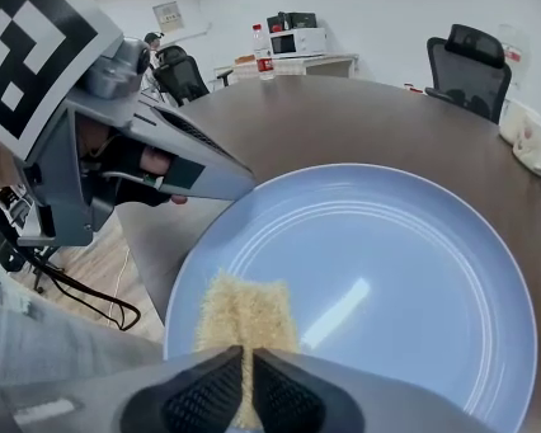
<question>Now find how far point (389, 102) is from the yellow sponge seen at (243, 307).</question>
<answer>Approximately 54.2 cm.</answer>
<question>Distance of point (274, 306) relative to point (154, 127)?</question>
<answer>Approximately 12.8 cm.</answer>
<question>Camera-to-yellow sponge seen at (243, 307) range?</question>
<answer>Approximately 11.6 cm.</answer>
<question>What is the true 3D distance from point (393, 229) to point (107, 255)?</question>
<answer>Approximately 197.6 cm.</answer>
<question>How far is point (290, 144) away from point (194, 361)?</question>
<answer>Approximately 29.3 cm.</answer>
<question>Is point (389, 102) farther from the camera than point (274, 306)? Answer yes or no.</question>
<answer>Yes.</answer>
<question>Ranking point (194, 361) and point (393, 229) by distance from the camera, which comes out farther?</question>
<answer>Point (393, 229).</answer>
